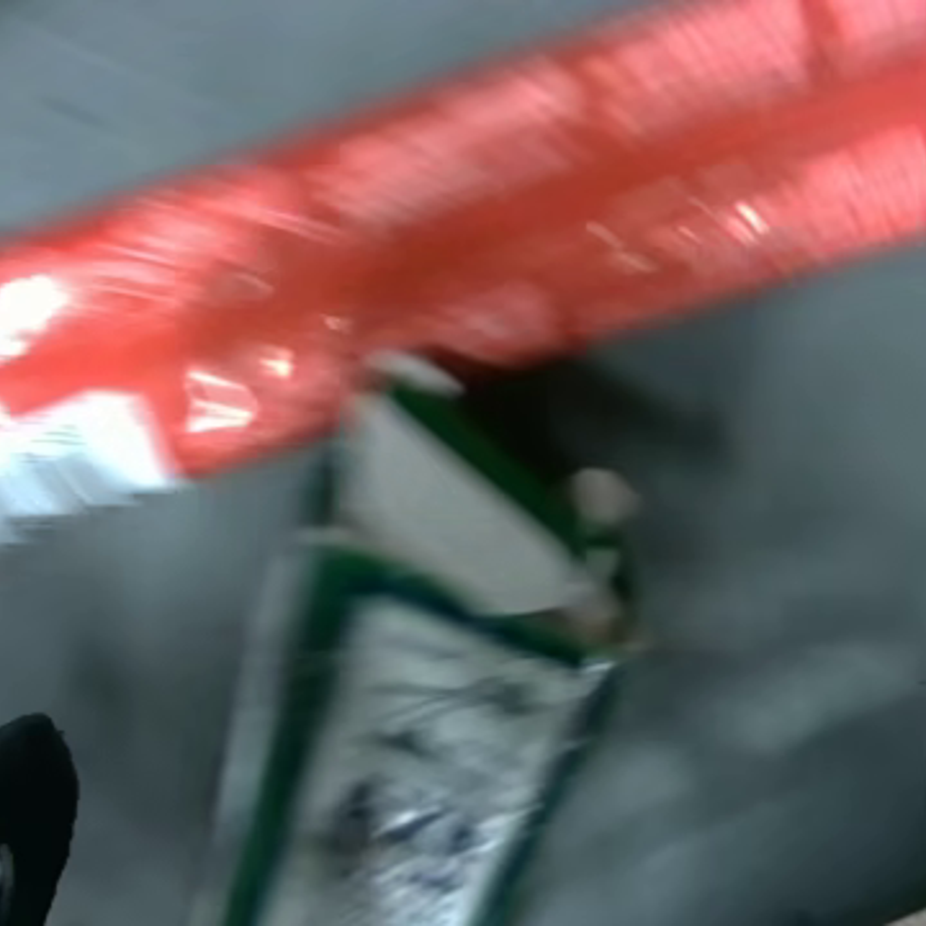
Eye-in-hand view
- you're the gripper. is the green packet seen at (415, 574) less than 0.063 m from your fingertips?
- Yes.
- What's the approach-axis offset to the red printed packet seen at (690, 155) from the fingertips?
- Around 0.4 in.
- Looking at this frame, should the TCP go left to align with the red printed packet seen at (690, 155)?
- No.
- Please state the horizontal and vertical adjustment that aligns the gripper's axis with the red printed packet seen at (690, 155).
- 0.7 in to the right; 2.5 in up.
